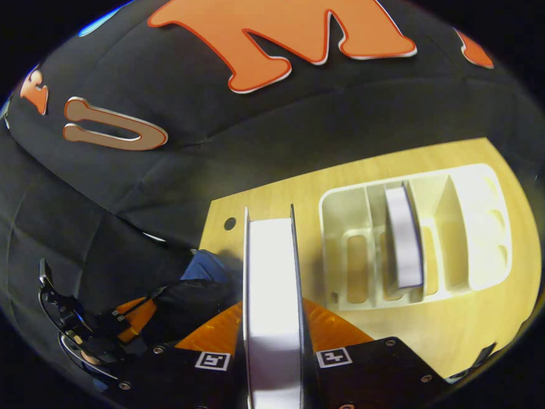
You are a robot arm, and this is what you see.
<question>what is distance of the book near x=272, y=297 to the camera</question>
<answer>11.5 cm</answer>
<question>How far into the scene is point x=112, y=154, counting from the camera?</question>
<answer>40.7 cm</answer>
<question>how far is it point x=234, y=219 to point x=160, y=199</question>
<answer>30.2 cm</answer>
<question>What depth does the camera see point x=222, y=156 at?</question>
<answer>50.7 cm</answer>
